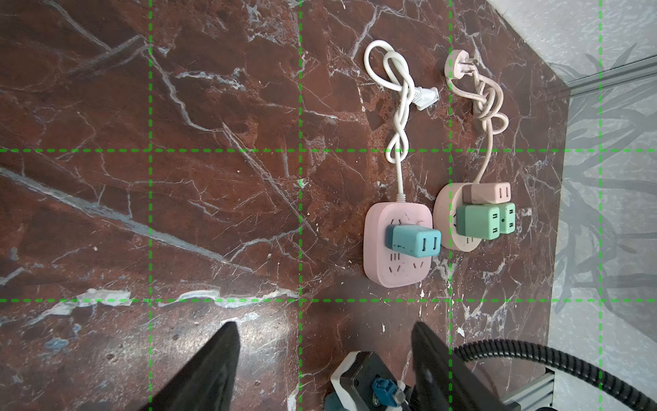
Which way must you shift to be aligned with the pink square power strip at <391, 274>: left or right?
Right

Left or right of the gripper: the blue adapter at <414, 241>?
Right

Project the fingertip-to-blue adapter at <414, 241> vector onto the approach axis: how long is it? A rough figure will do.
13 centimetres

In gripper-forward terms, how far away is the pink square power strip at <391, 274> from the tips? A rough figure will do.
15 centimetres

